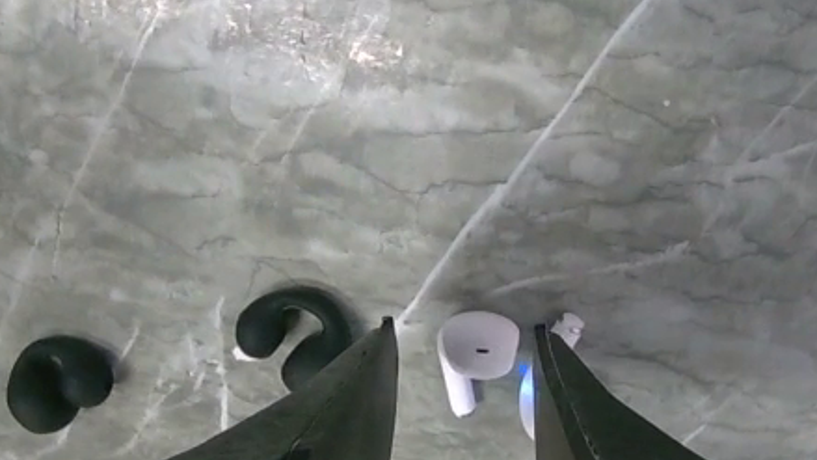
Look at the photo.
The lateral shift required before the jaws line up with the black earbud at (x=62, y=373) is 10.2 centimetres to the left.
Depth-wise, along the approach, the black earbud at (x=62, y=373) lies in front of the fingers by 1.2 centimetres.
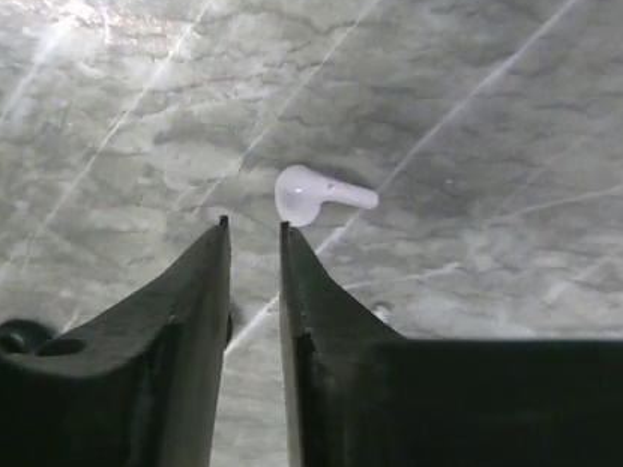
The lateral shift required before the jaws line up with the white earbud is 1.4 centimetres to the right.
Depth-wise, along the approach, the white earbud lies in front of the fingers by 3.2 centimetres.
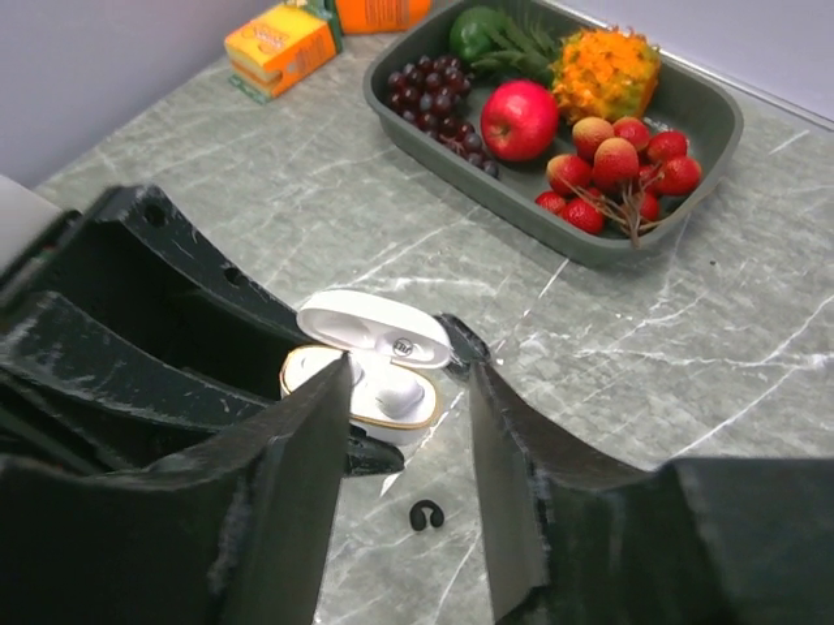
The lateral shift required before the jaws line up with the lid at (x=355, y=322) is 1.9 centimetres to the left.
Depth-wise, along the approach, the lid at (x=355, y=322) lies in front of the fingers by 2.7 centimetres.
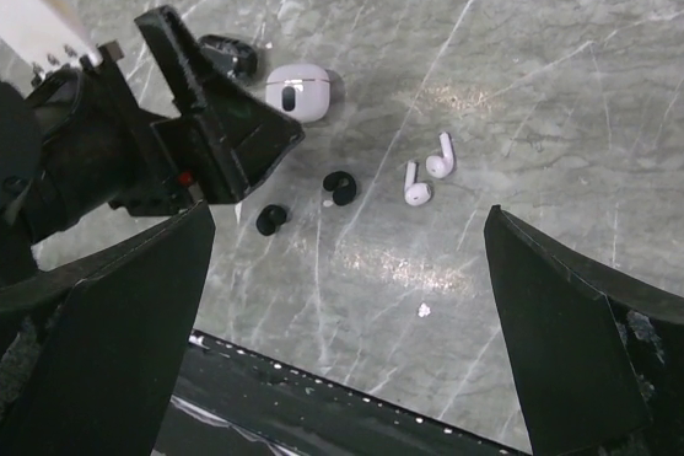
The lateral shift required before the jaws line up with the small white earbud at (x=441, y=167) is 5.7 centimetres to the right.
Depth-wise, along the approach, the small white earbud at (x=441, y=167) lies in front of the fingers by 12.3 centimetres.
